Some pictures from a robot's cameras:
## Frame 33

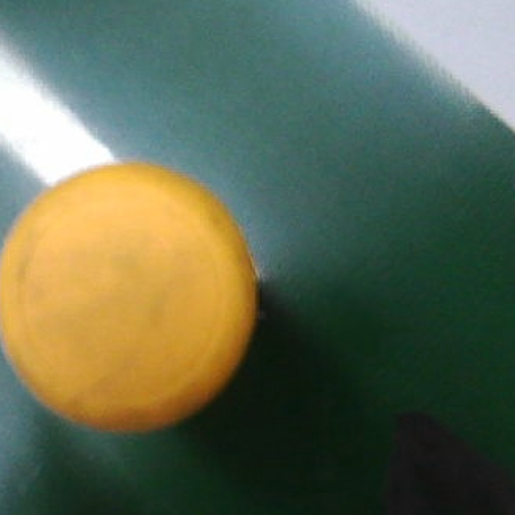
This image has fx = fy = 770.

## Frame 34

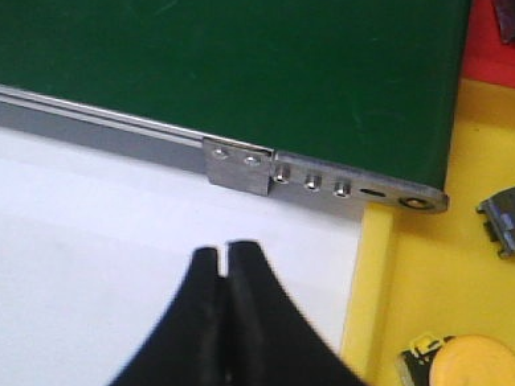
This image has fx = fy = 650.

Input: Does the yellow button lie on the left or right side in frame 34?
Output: right
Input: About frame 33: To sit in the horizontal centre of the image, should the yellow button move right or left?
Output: right
